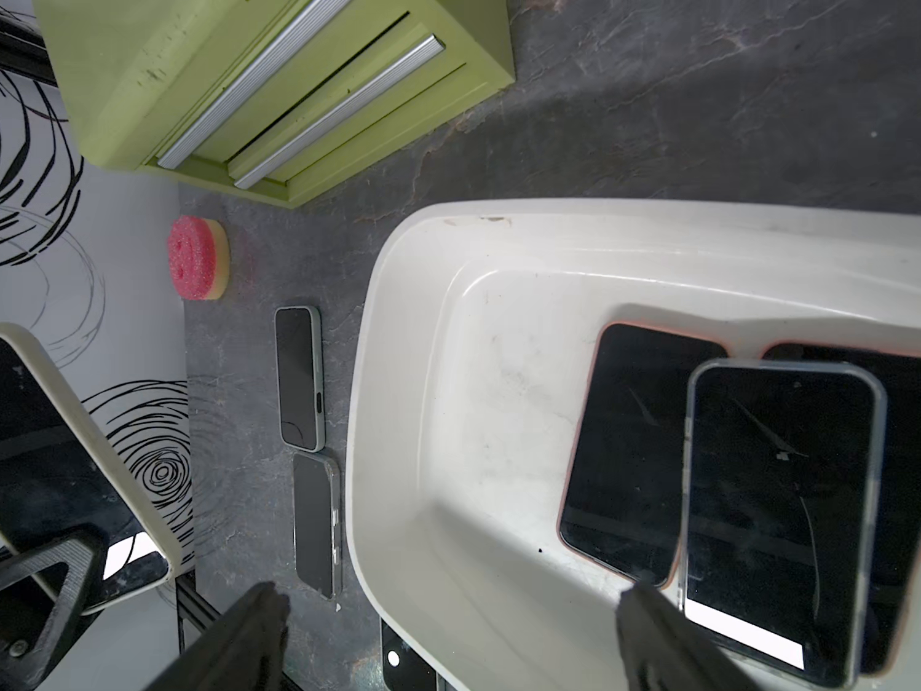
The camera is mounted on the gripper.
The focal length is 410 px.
Prompt: Along the gripper's pointing direction, would the phone at (298, 321) lie beyond a 60 cm advance?
Response: No.

Prompt: I'm aiming for the phone at (298, 321): left or right from here? Tell me briefly.
Response: Relative to my fingers, the phone at (298, 321) is on my left.

